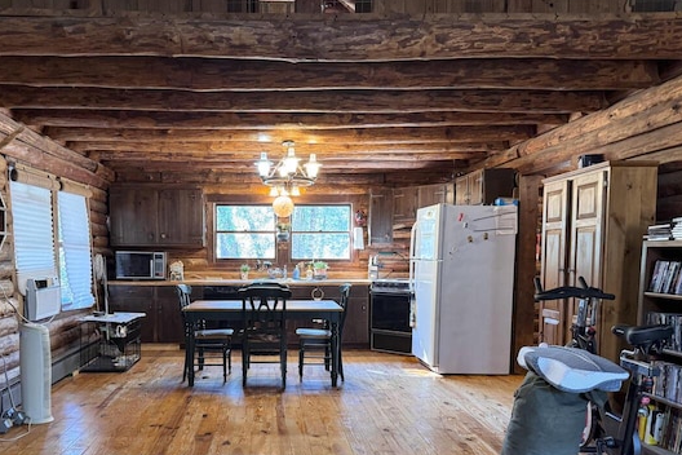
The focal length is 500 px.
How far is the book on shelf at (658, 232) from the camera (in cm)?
304.2
